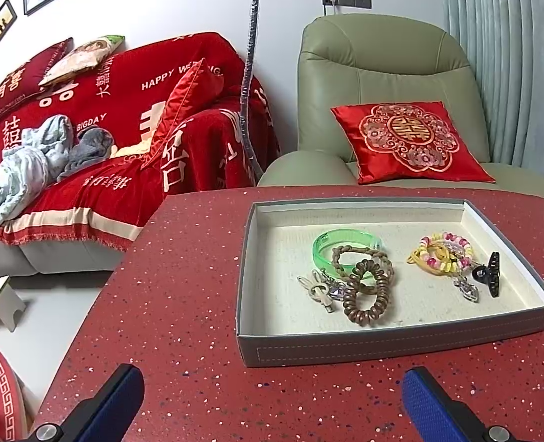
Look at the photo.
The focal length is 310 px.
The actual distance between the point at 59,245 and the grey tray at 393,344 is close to 115.6cm.
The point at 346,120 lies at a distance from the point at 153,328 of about 90.2cm.
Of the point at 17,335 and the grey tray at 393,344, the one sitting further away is the point at 17,335.
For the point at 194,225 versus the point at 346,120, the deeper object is the point at 346,120.
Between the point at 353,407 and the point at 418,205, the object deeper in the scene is the point at 418,205.
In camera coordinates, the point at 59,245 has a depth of 95.2cm.
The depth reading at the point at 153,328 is 25.5cm.
